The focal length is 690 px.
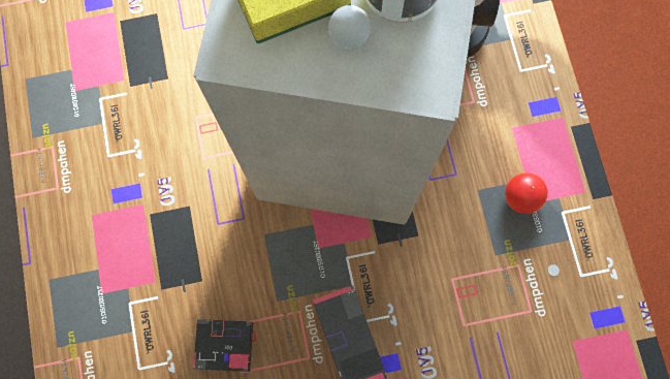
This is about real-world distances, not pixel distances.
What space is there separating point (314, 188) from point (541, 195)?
1.212 feet

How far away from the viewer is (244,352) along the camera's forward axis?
107.0 centimetres

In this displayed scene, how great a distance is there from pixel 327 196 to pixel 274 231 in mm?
147

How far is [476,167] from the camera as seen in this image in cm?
117.0

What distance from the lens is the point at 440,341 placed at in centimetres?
110.0

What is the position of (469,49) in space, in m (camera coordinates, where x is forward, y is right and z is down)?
(1.185, 0.229, -0.240)

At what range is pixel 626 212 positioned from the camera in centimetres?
198.1

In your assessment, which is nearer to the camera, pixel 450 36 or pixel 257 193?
pixel 450 36

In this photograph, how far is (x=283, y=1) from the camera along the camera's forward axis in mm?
639

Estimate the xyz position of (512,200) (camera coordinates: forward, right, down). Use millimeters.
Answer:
(1110, 285, 18)

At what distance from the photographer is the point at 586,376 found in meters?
1.086

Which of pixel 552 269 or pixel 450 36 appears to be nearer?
pixel 450 36

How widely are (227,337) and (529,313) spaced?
1.593ft

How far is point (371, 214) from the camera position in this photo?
111.3 cm

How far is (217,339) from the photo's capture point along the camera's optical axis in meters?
1.075

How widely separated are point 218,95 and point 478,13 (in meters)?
0.549
